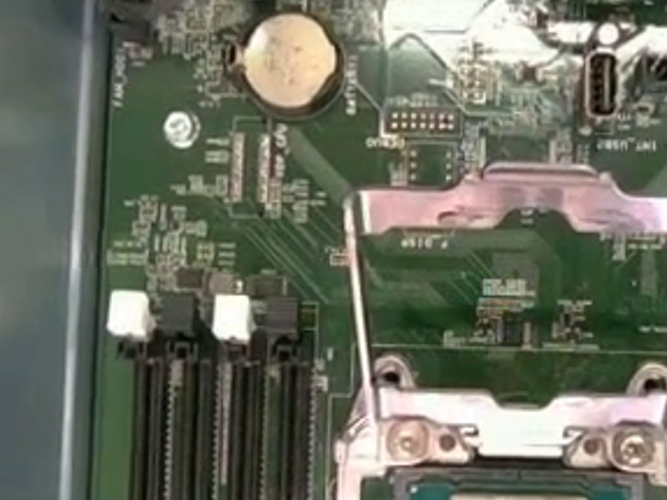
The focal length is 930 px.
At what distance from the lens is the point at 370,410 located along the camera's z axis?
0.630 feet

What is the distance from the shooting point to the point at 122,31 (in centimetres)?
20.3

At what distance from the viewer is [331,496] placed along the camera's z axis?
0.636 feet

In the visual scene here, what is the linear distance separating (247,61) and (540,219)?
0.07m

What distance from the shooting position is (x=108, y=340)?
8.02 inches

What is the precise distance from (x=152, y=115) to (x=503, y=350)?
91 mm

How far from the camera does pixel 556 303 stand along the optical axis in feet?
0.63

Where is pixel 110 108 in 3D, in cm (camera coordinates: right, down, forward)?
(-4.7, -3.0, 20.9)

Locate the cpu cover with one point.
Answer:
(528, 203)

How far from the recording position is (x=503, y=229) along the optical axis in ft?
0.63

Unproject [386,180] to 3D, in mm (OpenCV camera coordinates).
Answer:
(12, -15, 199)

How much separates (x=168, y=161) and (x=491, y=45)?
0.07 meters

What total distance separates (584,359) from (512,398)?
0.02 meters

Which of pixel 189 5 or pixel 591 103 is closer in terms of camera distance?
pixel 591 103

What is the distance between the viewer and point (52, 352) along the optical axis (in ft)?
0.63

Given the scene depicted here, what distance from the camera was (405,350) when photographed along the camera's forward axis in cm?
19.5

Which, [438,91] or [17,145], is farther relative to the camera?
[438,91]
